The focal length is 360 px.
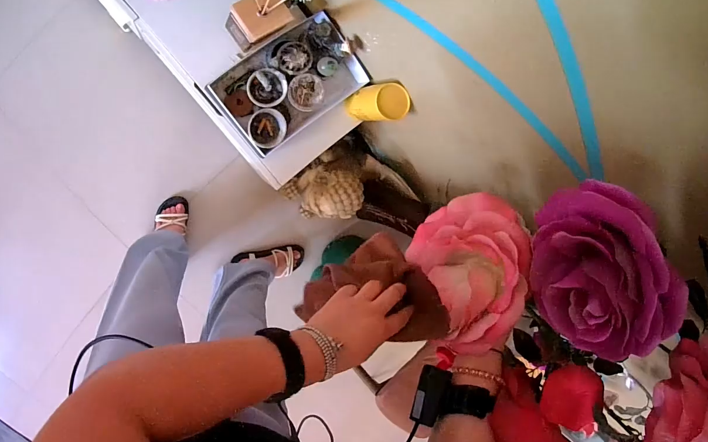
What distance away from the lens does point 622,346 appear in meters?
0.25

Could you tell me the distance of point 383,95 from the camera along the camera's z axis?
2.327ft

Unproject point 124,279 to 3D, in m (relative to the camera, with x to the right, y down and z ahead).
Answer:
(-0.511, 0.113, 0.680)

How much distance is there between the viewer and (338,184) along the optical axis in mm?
972

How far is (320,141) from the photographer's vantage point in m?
0.86

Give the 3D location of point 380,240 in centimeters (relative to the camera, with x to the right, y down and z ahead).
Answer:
(3.8, 2.8, 50.8)

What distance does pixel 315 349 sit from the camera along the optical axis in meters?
0.33

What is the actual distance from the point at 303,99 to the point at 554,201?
58.2 centimetres

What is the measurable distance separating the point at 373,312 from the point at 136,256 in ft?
2.32

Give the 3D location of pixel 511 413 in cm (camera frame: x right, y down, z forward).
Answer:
(19.4, 22.2, 35.7)

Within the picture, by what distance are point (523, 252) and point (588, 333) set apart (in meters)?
0.12

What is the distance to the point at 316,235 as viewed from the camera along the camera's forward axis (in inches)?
48.42

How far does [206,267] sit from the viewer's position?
3.490 feet

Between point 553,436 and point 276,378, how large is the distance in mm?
364

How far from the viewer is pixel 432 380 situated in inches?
15.04

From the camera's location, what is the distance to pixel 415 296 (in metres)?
0.42

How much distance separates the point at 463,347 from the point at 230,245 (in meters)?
0.88
